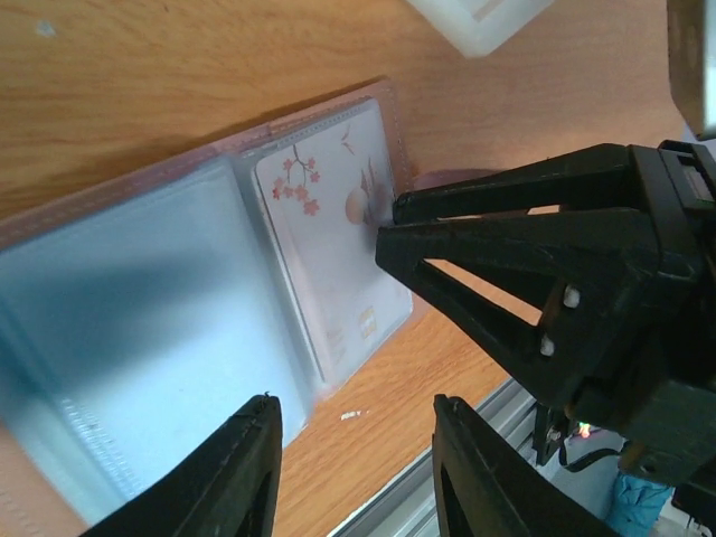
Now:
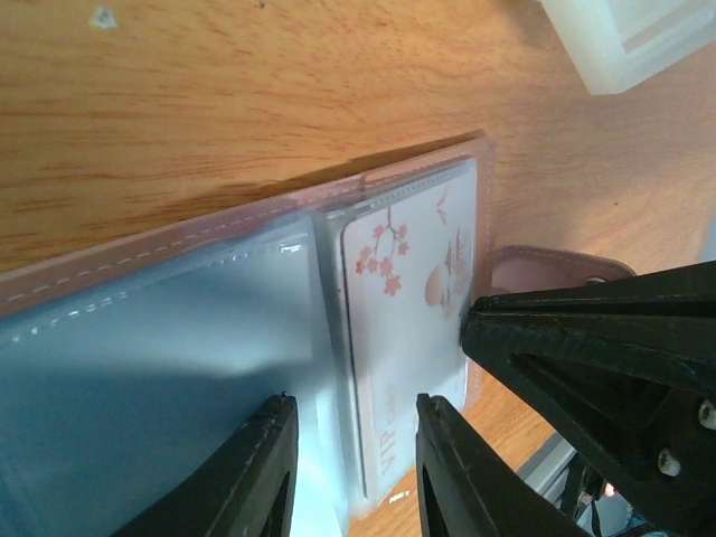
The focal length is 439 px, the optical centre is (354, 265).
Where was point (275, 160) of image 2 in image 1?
[193, 126]
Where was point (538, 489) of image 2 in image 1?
[503, 425]
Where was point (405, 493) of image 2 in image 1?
[357, 413]
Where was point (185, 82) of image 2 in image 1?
[112, 70]
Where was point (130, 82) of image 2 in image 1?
[69, 72]
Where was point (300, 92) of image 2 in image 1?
[207, 72]
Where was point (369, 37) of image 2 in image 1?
[262, 26]
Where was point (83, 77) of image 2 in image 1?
[34, 70]
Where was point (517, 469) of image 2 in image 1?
[478, 407]
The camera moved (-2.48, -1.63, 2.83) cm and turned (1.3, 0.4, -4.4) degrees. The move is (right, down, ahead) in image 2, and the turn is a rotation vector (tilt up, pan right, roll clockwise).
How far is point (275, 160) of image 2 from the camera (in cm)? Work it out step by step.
Same point in image 1: (193, 126)
Lens distortion: small
With the camera's turn undone = (193, 126) rotated by (-1.3, -0.4, 4.4) degrees = (201, 125)
Shift in x = 201 − 275 = -74 px
Pixels from centre = 201 − 354 = -153 px
Depth = (focal length × move right − pixels from centre × move ahead) ÷ shift = (439 × (-2.48) − (-153) × 2.83) ÷ (-74) = (-1088.72 − (-432.99)) ÷ (-74) = -655.73 ÷ (-74) = 8.9 cm
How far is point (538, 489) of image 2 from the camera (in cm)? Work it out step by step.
Same point in image 1: (503, 425)
Lens distortion: small
With the camera's turn undone = (503, 425) rotated by (-1.3, -0.4, 4.4) degrees = (488, 447)
Shift in x = 488 − 538 = -50 px
Pixels from centre = 488 − 354 = 134 px
Depth = (focal length × move right − pixels from centre × move ahead) ÷ shift = (439 × (-2.48) − 134 × 2.83) ÷ (-50) = (-1088.72 − 379.22) ÷ (-50) = -1467.94 ÷ (-50) = 29.4 cm
